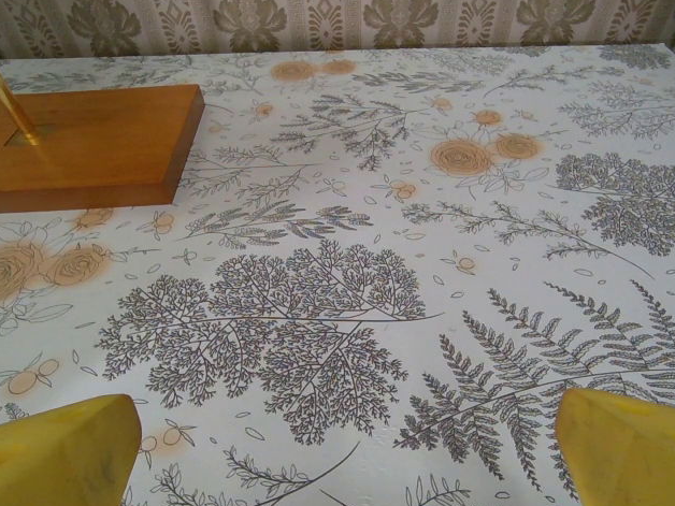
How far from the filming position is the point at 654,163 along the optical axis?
0.27 m

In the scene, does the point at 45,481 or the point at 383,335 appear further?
the point at 383,335

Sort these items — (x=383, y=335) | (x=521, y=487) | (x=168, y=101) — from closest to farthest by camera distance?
1. (x=521, y=487)
2. (x=383, y=335)
3. (x=168, y=101)

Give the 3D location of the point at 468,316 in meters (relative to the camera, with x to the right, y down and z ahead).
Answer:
(0.062, 0.030, 0.199)

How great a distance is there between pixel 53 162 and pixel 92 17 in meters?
0.22

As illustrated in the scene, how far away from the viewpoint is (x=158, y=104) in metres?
0.31

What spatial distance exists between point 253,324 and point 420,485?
0.327 ft

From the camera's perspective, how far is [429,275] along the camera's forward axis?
0.22m

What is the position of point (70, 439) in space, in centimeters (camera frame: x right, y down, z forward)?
(-4.6, 3.2, 7.2)

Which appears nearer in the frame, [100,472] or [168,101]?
[100,472]

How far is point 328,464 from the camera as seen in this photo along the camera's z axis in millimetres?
158

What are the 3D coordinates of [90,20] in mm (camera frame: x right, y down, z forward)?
(-236, -222, 400)

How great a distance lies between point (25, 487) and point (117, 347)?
14.5 centimetres

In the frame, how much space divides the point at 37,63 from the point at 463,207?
425 mm

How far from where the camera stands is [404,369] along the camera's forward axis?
18.2 centimetres

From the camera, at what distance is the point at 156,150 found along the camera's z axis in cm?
27.0

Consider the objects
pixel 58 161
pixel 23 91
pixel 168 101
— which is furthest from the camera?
pixel 23 91

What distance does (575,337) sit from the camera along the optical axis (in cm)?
18.8

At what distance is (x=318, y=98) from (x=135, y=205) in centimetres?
16.5

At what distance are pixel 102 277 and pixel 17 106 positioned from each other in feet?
0.48

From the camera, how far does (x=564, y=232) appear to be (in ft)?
0.76

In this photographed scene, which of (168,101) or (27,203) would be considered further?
(168,101)

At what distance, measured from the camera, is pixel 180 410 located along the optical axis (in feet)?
0.57
